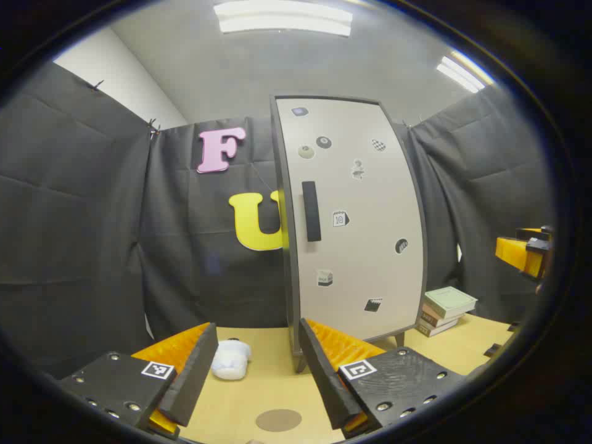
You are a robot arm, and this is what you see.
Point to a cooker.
I can't tell, because I don't see any cooker.
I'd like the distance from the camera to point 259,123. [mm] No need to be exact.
Approximately 1145 mm
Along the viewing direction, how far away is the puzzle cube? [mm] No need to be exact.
No puzzle cube in view, so I can't say.
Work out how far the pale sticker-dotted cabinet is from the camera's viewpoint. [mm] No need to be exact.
Approximately 493 mm
